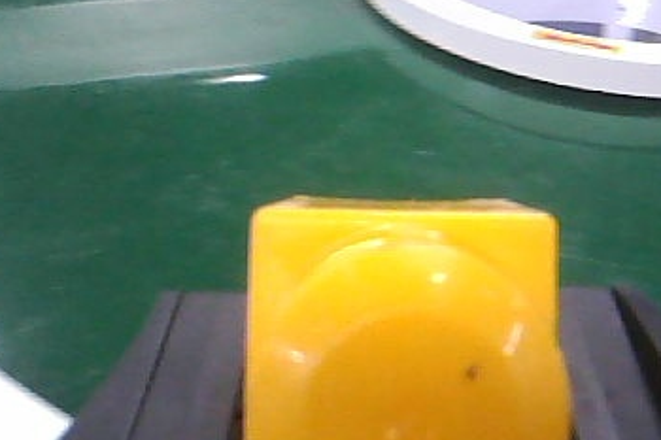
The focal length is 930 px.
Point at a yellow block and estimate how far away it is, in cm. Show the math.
Pixel: (406, 386)
Endpoints: (246, 395), (567, 395)
Apparent size = 567 - 246 = 321 px
Physical size ≈ 3.2 cm
Depth = focal length · physical size / apparent size = 930 · 3.2 / 321 = 9.3 cm
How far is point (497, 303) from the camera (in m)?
0.091
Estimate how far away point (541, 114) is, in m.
0.768
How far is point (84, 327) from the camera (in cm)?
53.2
